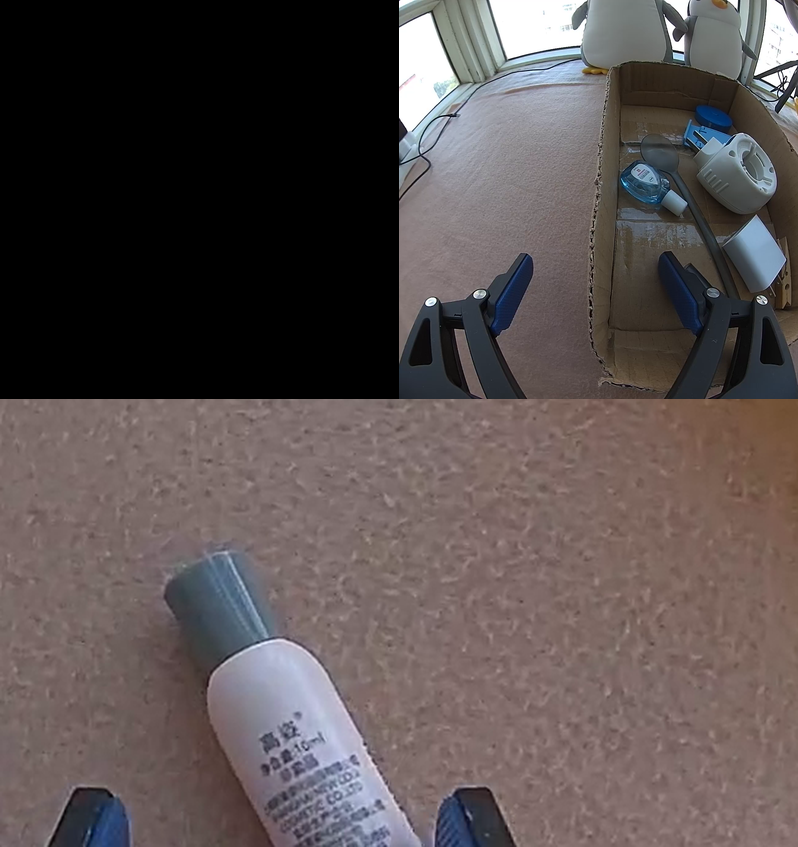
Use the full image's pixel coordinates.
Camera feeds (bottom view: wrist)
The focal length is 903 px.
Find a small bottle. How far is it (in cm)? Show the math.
Position in the image: (296, 776)
Edges: (248, 797), (360, 735)
Size in the image = √((360 − 248)² + (797 − 735)²) = 128 px
Physical size ≈ 1.9 cm
Distance from the camera = focal length × physical size / size in the image = 903 × 1.9 / 128 = 13.4 cm
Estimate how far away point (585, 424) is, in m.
0.173
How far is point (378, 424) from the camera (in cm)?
17.2
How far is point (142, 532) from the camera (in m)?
0.162
